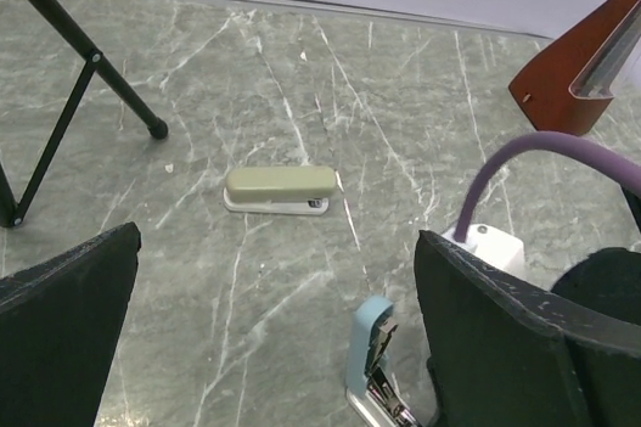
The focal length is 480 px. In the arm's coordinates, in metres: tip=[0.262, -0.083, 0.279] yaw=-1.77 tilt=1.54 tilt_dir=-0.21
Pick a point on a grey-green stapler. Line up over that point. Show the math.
Grey-green stapler: at (281, 190)
Going straight down, the gripper lands at: (190, 416)
Offset right in the image: about 0.052 m
Offset up in the image: about 0.187 m
Image right, in the arm's axes = (cos(yaw), sin(yaw)) = (cos(-1.77), sin(-1.77)) = (-0.198, -0.980)
Image up, in the arm's axes = (-sin(yaw), cos(yaw)) = (0.980, -0.198)
Move = offset right * image right + offset up * image up = 0.052 * (-0.198, -0.980) + 0.187 * (0.980, -0.198) = (0.173, -0.088) m
Target = tip + move = (0.262, -0.083) + (0.173, -0.088) = (0.435, -0.171) m
Distance to move = sqrt(0.173^2 + (-0.088)^2) = 0.194 m
Lined up before the move (within 0.02 m)? 0.194 >= 0.02, so no
